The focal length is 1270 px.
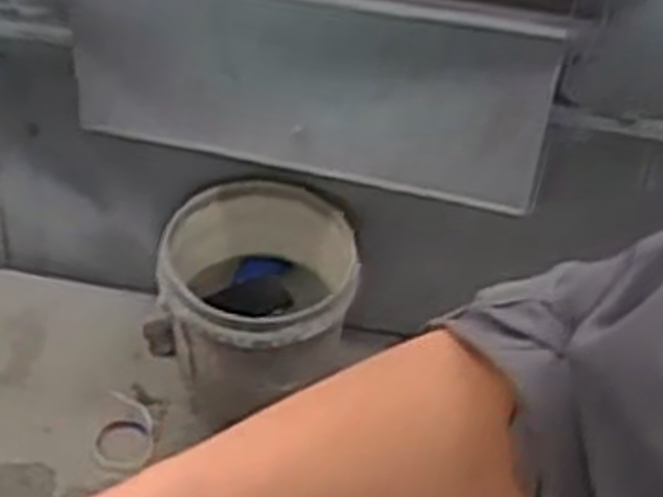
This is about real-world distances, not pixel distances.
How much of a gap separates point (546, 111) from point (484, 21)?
153 mm

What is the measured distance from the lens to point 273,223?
6.193ft

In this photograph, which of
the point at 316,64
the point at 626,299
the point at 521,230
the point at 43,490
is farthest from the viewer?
the point at 521,230

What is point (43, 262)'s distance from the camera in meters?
2.165

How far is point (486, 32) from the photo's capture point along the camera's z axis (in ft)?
5.300

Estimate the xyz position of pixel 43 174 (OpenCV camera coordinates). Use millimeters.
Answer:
(-463, -119, 2019)

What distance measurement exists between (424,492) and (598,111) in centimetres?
134.4

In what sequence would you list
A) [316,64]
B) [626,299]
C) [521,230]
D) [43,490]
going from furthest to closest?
1. [521,230]
2. [43,490]
3. [316,64]
4. [626,299]

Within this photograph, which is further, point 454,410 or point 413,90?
point 413,90

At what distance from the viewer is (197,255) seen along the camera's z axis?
1.868 m

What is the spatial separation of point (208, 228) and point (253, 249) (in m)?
0.078

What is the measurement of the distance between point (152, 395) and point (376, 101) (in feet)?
2.012

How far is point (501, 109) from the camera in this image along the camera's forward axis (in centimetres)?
168.2

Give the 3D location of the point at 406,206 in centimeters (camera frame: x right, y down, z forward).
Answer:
(10.9, -6.1, 187.0)

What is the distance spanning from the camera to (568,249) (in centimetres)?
210.3

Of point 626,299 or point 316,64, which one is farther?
point 316,64

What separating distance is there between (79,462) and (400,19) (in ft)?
2.690

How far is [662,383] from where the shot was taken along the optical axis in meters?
0.387

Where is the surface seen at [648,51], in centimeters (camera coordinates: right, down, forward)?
(40.3, -25.0, 165.1)

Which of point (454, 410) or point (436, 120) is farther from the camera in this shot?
point (436, 120)

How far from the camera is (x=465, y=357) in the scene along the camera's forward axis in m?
0.461

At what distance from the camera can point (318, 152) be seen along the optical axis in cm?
178.0

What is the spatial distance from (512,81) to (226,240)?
0.498 metres
